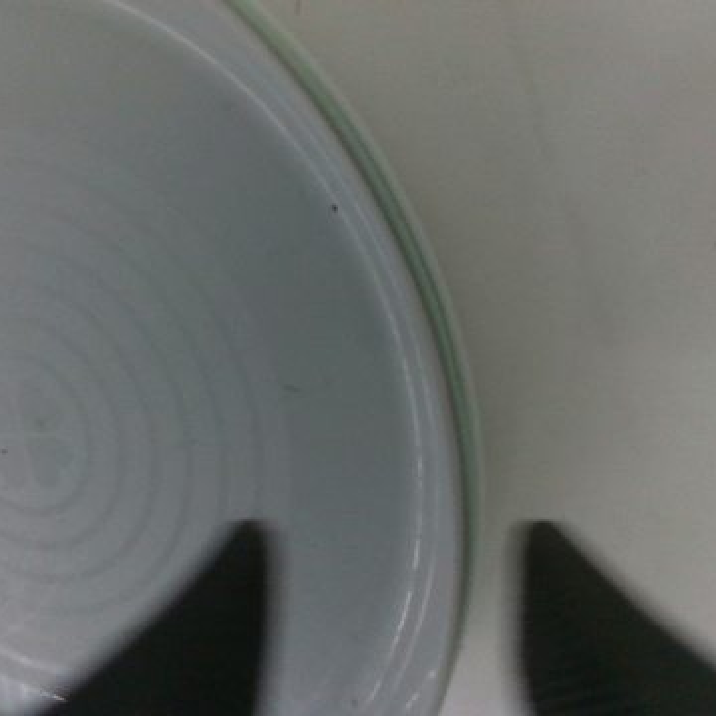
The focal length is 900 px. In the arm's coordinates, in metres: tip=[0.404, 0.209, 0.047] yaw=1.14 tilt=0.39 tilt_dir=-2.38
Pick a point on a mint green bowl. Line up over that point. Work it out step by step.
Mint green bowl: at (446, 378)
Spot straight below the gripper: (456, 507)
Error right in the image ≈ -0.002 m
Error up in the image ≈ 0.022 m
Image right, in the arm's axes = (cos(yaw), sin(yaw)) = (cos(1.14), sin(1.14)) = (0.418, 0.909)
Image up, in the arm's axes = (-sin(yaw), cos(yaw)) = (-0.909, 0.418)
Move = error right × image right + error up × image up = -0.002 × (0.418, 0.909) + 0.022 × (-0.909, 0.418) = (-0.021, 0.007) m
New position = tip + move = (0.404, 0.209) + (-0.021, 0.007) = (0.383, 0.216) m
Length of the move = √((-0.021)² + 0.007²) = 0.022 m
Already lined up (within 0.02 m)? 0.022 ≥ 0.02, so no
